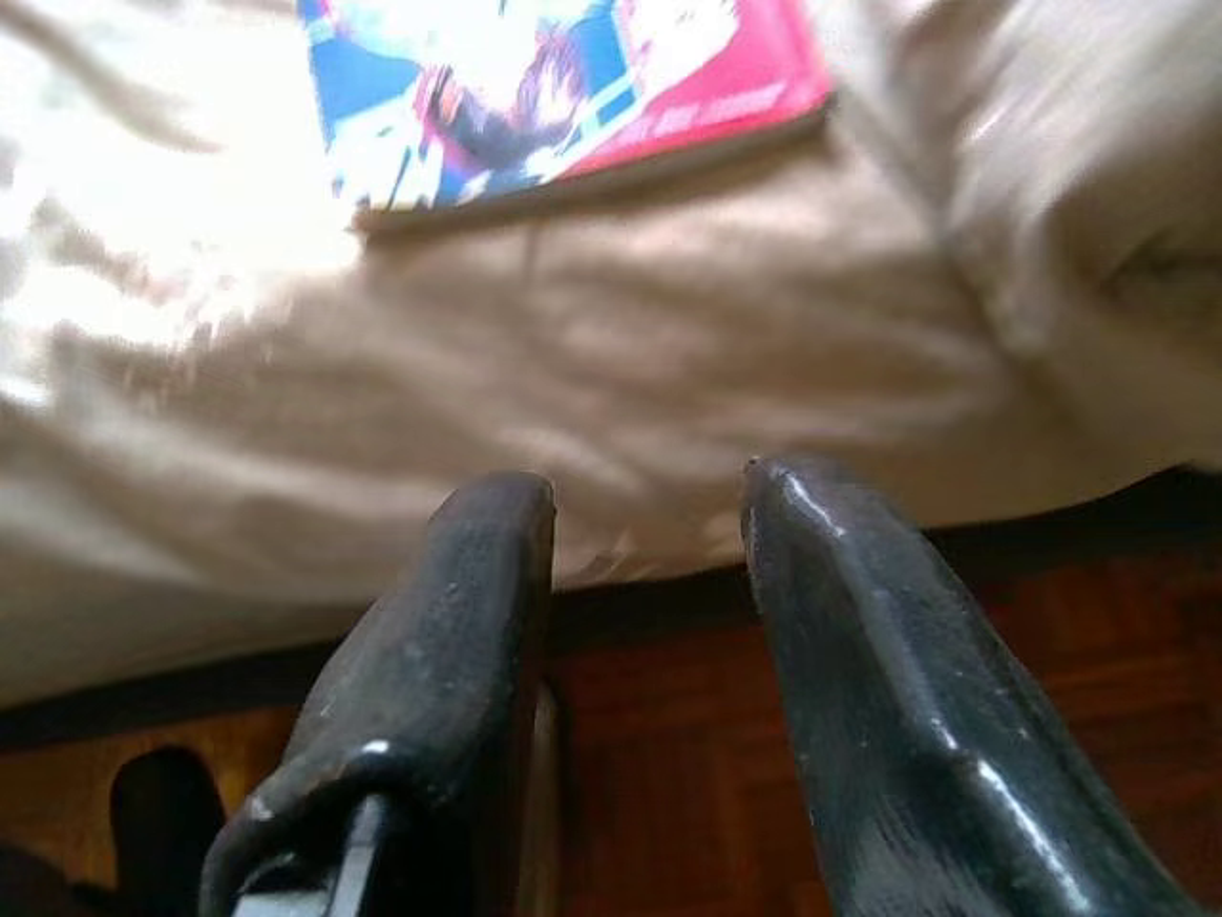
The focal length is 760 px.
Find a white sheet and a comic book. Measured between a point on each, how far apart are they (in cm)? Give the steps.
White sheet: pixel (951, 291), depth ≈ 21.2 cm
Comic book: pixel (451, 100), depth ≈ 22.1 cm
Gap in the image plane ≈ 15.3 cm
Depth gap = 22.1 - 21.2 = 0.9 cm
Straight-line distance = sqrt(gap in the image plane^2 + depth gap^2) = sqrt(15.3^2 + 0.9^2) = 15.3 cm
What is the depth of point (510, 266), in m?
0.223
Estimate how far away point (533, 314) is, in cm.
22.6
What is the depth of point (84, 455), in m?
0.228
